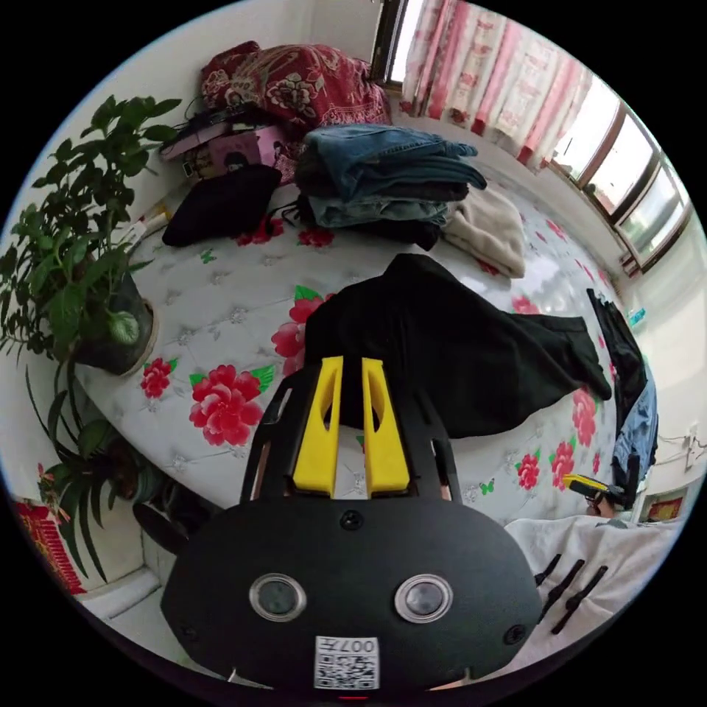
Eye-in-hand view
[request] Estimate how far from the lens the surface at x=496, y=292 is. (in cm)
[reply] I'd say 44.4 cm.
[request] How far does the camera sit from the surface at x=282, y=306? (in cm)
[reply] About 34.2 cm from the camera.
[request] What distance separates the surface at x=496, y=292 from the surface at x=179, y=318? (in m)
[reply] It's about 0.723 m.
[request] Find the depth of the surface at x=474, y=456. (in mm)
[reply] It's roughly 299 mm from the lens.
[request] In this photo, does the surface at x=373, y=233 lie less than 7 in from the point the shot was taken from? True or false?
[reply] False
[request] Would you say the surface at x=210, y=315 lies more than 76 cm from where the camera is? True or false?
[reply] False
